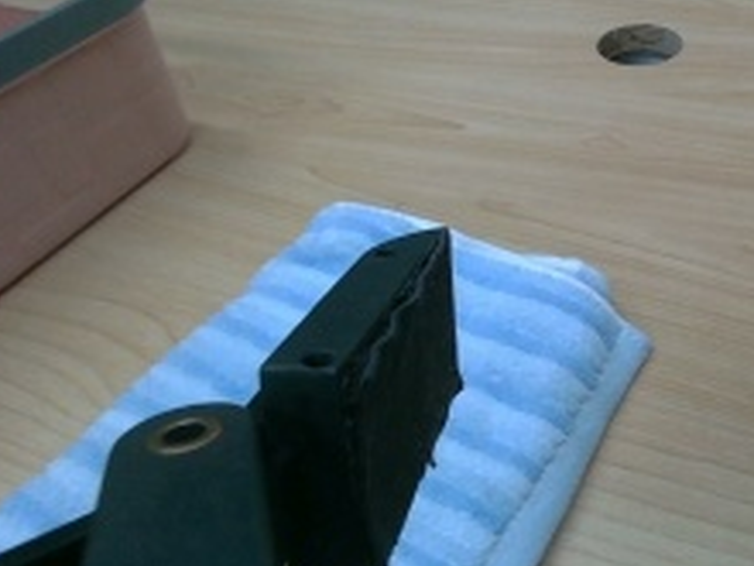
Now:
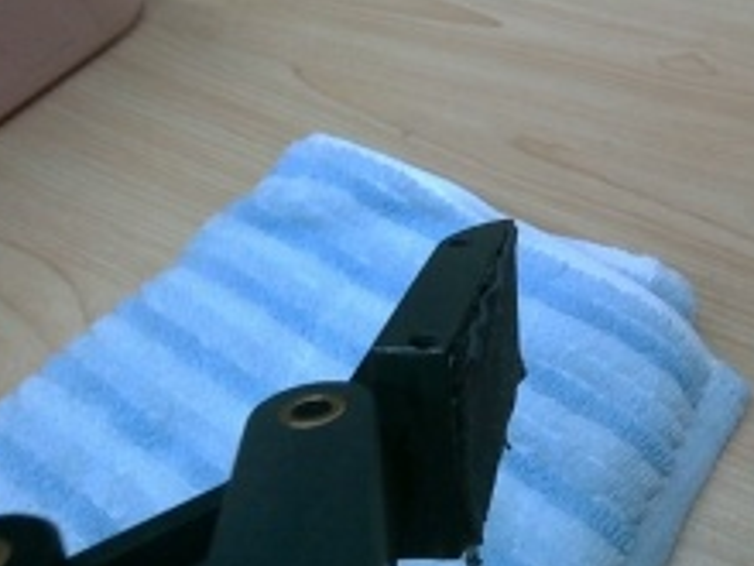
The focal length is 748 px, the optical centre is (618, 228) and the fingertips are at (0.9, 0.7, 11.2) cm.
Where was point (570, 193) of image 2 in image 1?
[521, 234]
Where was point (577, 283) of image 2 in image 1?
[526, 277]
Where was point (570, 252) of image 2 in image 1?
[519, 258]
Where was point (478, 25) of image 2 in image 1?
[446, 129]
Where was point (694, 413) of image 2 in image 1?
[607, 354]
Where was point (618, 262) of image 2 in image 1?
[553, 262]
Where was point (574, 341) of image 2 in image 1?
[525, 311]
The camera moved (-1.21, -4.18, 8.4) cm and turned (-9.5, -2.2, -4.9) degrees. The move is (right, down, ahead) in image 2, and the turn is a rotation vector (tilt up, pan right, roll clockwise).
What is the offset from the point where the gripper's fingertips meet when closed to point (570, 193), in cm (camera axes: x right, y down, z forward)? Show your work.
Match in image 1: (521, 234)
Lens distortion: small
Corrected for the turn = (521, 234) rotated by (9.5, 2.2, 4.9) degrees = (554, 102)
Disparity in y = 102 - 193 = -91 px
Pixels from centre = 102 - 228 = -126 px
Depth = (focal length * move down - pixels from centre * move ahead) / disparity = (748 * (-4.18) - (-126) * 8.4) / (-91) = (-3126.64 - (-1058.4)) / (-91) = -2068.24 / (-91) = 22.7 cm
Right of the camera = (x - centre x) * depth / focal length = (570 - 618) * 22.7 / 748 = -1.5 cm
Down from the camera = (y - centre y) * depth / focal length = (193 - 228) * 22.7 / 748 = -1.1 cm
From the fingertips = (right, down, depth) - fingertips = (-1.5, -1.1, 22.7) - (0.9, 0.7, 11.2) = (-2.4, -1.8, 11.5) cm
Would closing now pinch that exact spot? no
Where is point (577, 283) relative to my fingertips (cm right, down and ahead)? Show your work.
Match in image 1: (526, 277)
Lens distortion: small
Corrected for the turn = (526, 277) rotated by (9.5, 2.2, 4.9) degrees = (556, 146)
Disparity in y = 146 - 283 = -137 px
Pixels from centre = 146 - 228 = -82 px
Depth = (focal length * move down - pixels from centre * move ahead) / disparity = (748 * (-4.18) - (-82) * 8.4) / (-137) = (-3126.64 - (-688.8)) / (-137) = -2437.84 / (-137) = 17.8 cm
Right of the camera = (x - centre x) * depth / focal length = (577 - 618) * 17.8 / 748 = -1.0 cm
Down from the camera = (y - centre y) * depth / focal length = (283 - 228) * 17.8 / 748 = 1.3 cm
From the fingertips = (right, down, depth) - fingertips = (-1.0, 1.3, 17.8) - (0.9, 0.7, 11.2) = (-1.9, 0.6, 6.6) cm
Would closing now pinch that exact spot? no
